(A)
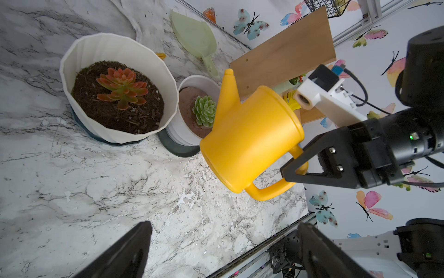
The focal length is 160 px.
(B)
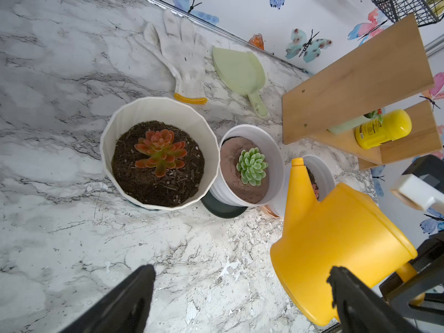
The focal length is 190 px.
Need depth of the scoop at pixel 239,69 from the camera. Roughly 49.7cm
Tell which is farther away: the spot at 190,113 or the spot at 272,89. The spot at 272,89
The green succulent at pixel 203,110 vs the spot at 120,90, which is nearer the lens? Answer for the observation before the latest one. The spot at 120,90
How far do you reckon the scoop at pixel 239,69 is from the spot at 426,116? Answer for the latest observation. Roughly 56.2cm
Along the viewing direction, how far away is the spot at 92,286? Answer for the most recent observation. Roughly 28.0cm
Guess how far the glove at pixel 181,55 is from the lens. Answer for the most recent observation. Roughly 42.8cm
